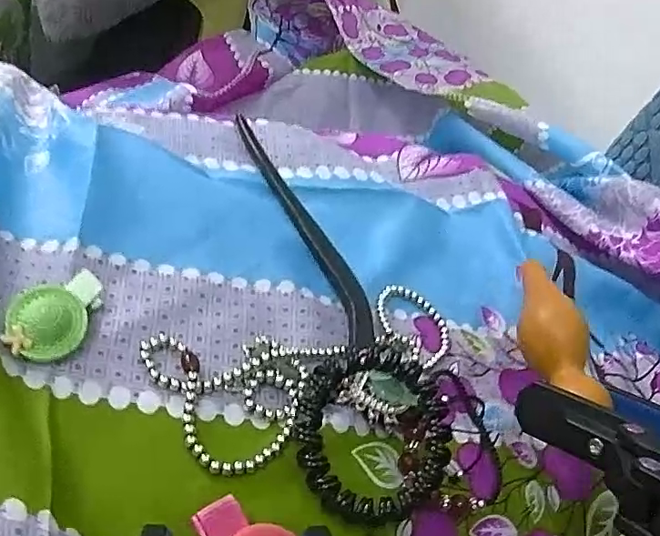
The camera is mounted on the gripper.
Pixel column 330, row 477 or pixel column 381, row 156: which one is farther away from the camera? pixel column 381, row 156
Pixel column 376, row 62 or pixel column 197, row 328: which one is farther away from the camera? pixel column 376, row 62
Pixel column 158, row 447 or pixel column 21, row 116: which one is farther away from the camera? pixel column 21, row 116
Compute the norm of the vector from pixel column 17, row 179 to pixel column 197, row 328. 9.1 centimetres
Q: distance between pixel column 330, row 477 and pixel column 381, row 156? 19.9 centimetres
